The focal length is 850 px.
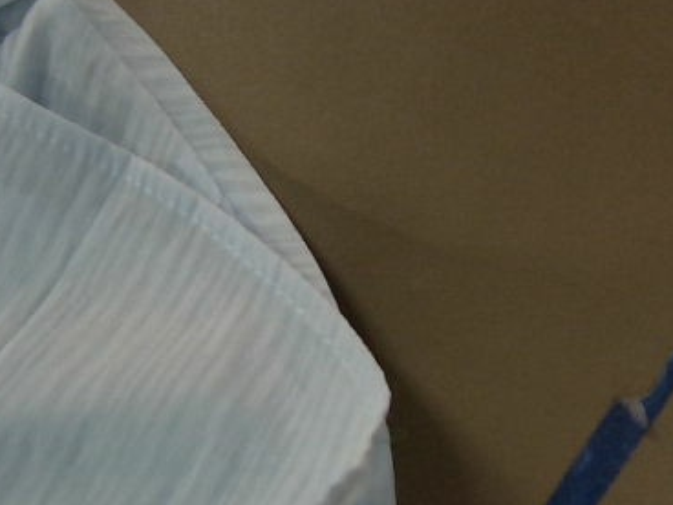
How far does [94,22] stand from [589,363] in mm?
149

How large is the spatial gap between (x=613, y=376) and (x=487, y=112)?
6.9 cm

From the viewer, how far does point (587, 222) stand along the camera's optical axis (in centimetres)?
20.8

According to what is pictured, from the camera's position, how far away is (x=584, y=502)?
0.207 metres

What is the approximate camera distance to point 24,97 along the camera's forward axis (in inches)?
8.36

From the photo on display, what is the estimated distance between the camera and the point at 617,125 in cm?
20.8

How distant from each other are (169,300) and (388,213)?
5.8cm

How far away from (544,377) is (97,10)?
14.5 centimetres

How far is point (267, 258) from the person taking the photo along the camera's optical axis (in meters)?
0.206

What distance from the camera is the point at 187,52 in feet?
0.711

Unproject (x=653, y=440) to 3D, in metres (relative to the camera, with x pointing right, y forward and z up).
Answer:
(0.074, 0.206, -0.044)

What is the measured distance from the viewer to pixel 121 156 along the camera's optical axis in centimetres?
21.3

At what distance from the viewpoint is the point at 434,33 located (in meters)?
0.212

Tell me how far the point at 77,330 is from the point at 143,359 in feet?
0.062

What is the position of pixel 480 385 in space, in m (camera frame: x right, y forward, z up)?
(0.034, 0.210, -0.032)

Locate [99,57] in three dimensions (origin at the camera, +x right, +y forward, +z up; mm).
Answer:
(-61, 214, 50)

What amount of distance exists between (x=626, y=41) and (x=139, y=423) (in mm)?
147

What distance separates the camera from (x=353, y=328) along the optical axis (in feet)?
0.697
